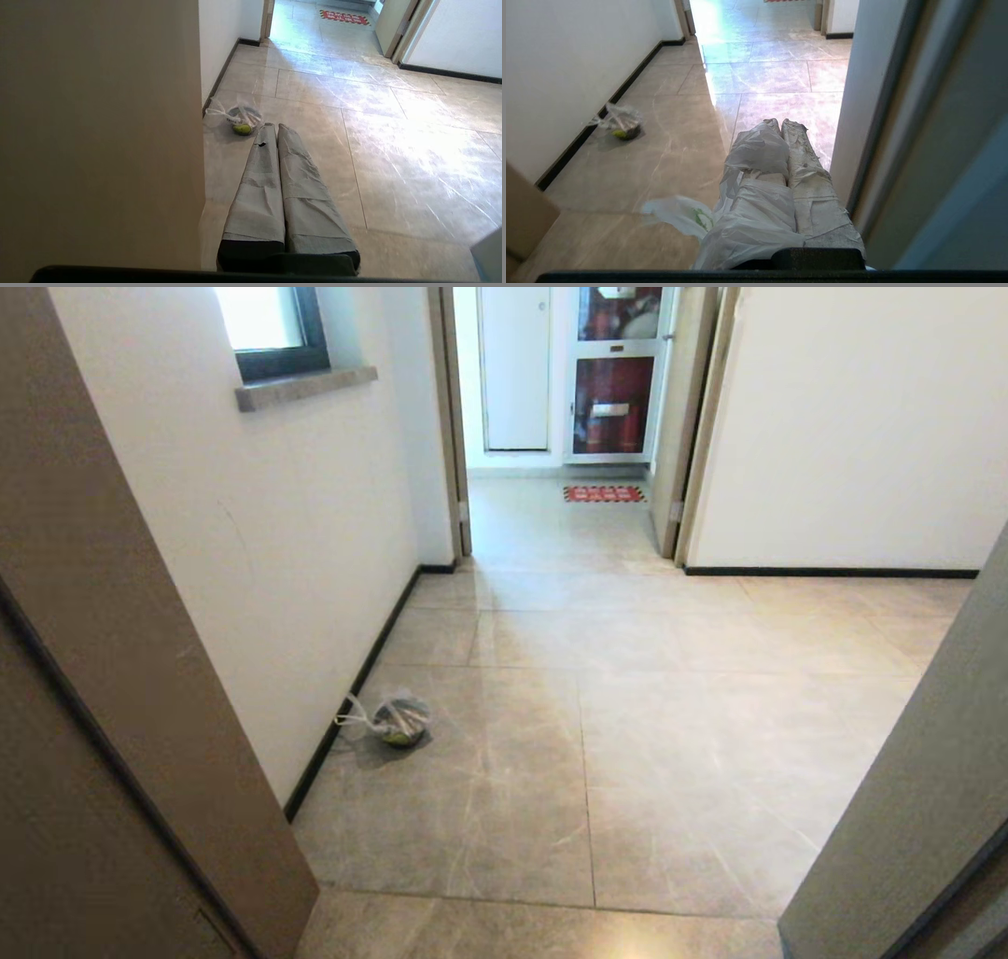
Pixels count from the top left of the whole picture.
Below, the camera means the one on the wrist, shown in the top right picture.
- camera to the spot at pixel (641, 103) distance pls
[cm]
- That's 149 cm.
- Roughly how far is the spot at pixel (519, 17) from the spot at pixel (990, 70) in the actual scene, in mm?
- That's roughly 1408 mm.
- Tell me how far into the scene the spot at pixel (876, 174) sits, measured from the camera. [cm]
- The depth is 37 cm.
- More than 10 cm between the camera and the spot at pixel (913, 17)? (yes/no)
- yes
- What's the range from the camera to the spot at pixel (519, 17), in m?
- It's roughly 0.97 m from the lens.
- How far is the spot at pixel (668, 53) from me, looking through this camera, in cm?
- Somewhere near 198 cm.
